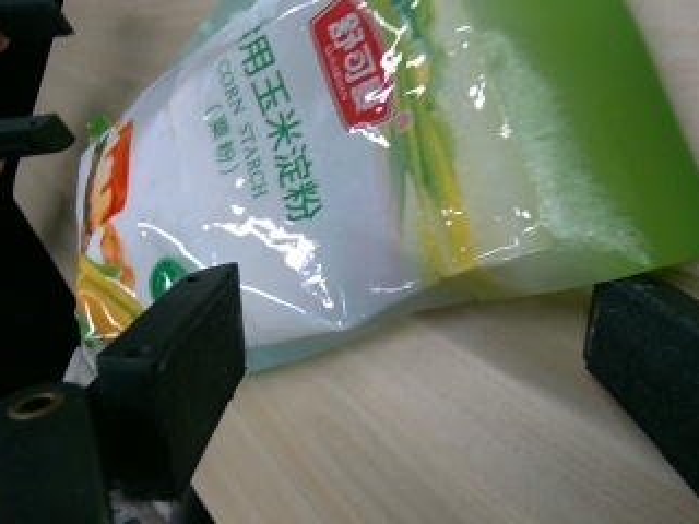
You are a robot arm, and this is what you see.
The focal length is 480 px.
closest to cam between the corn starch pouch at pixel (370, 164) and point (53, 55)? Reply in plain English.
It looks like the corn starch pouch at pixel (370, 164) is nearer.
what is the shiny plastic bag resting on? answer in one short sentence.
the bag is lying on a light wood-grain surface.
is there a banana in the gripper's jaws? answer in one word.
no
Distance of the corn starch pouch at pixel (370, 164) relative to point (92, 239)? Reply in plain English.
11.3 cm
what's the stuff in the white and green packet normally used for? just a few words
thickening sauces and cooking
